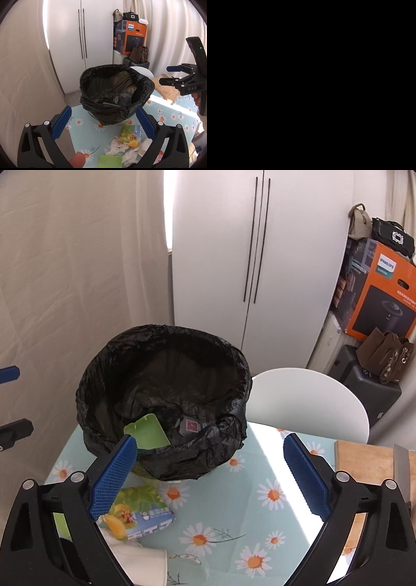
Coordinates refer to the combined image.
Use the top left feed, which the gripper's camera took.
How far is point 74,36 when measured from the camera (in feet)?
2.986

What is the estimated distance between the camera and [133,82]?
0.342 meters

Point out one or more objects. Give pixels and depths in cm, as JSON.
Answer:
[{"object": "black-lined bin", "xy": [116, 90], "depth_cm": 43.0}, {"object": "fruit-print carton", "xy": [130, 135], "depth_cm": 23.8}]

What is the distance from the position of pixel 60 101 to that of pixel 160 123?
3.530 ft

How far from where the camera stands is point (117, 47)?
47.01 inches

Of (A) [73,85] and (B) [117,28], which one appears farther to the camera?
(A) [73,85]

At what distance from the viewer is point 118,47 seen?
3.852ft

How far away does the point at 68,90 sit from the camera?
4.660 feet

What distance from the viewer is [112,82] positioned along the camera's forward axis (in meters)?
0.421

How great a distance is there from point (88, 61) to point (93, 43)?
0.986 ft

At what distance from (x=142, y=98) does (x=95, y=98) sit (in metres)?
0.260

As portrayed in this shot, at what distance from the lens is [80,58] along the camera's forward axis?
1.153 meters

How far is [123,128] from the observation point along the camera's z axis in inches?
11.01

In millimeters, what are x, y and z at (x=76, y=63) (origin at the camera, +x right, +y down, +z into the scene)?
(-425, -328, 1170)

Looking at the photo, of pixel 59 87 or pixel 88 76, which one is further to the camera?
pixel 59 87

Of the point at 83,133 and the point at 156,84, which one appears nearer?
the point at 83,133

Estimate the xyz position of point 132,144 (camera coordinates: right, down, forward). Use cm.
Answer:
(10.5, 21.9, 21.1)

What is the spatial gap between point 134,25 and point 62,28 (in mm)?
983
